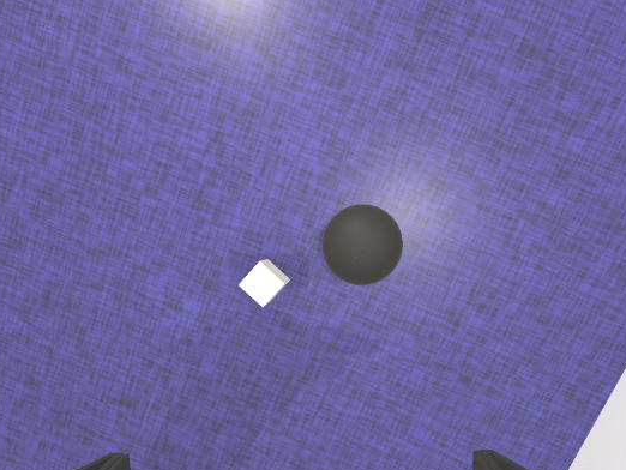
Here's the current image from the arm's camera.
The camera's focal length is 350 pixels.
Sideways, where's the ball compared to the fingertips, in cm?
3.0 cm right

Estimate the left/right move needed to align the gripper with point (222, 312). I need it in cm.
10.0 cm left

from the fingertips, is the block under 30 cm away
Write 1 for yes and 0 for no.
1

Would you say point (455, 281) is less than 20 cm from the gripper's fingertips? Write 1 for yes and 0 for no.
0

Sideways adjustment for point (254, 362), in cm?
7.0 cm left

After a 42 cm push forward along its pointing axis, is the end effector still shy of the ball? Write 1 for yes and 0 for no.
0

